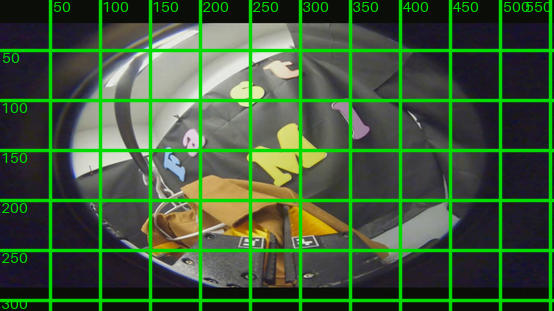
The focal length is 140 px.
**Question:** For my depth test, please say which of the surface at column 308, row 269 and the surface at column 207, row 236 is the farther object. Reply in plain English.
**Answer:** Farther: the surface at column 207, row 236

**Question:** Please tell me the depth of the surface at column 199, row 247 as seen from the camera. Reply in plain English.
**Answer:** It's 65 mm away.

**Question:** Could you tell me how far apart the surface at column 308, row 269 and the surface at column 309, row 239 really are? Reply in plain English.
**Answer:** Just about 27 mm.

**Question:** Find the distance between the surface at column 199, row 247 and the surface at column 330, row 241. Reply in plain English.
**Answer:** Close to 80 mm.

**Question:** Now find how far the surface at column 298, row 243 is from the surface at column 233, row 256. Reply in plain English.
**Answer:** It's about 39 mm.

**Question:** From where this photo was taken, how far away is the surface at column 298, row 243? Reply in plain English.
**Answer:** Somewhere near 74 mm.

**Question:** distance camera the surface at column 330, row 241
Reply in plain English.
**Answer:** The camera is 71 mm from the surface at column 330, row 241.

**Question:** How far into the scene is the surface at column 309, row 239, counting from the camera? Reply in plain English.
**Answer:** That's 76 mm.

